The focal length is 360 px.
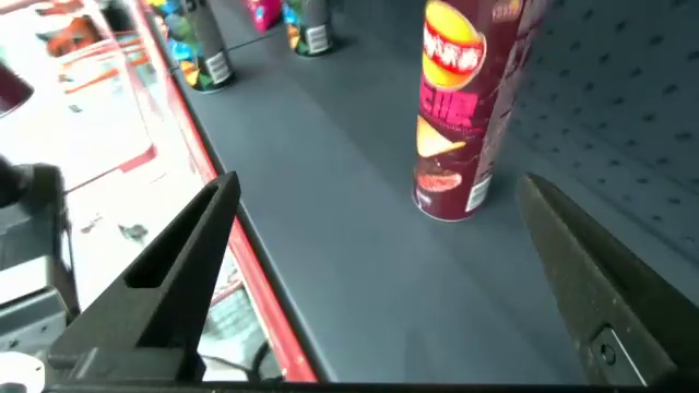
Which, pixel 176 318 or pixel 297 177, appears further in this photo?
pixel 297 177

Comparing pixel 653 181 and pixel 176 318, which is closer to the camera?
pixel 176 318

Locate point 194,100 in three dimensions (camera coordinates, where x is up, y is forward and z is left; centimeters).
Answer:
(12.2, 45.9, 19.9)

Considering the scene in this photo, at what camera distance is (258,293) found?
0.293 m

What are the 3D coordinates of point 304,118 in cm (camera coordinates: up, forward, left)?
(9.2, 42.6, 5.5)

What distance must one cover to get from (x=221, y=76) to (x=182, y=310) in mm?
449

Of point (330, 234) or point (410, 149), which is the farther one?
point (410, 149)

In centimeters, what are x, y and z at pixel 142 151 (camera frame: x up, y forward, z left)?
(9.3, 73.4, 42.5)

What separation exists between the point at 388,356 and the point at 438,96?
0.594 ft

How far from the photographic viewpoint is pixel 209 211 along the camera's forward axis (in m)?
0.101

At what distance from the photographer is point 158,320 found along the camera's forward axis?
0.240 ft

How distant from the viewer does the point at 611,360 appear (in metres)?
0.078

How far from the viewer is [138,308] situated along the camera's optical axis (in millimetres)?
73

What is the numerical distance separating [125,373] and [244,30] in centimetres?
61.7

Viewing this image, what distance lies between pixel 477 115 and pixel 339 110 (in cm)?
22.6

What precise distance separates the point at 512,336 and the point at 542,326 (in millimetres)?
23

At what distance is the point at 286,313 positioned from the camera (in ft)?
0.920

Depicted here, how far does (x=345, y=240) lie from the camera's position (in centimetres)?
31.7

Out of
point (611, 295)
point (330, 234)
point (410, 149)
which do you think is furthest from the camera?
point (410, 149)

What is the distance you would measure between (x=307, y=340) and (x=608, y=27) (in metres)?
0.319

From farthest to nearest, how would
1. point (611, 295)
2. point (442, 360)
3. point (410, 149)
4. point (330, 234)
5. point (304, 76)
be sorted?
point (304, 76), point (410, 149), point (330, 234), point (442, 360), point (611, 295)

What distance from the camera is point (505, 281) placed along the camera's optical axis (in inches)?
11.27

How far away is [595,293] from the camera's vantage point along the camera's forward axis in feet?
0.274
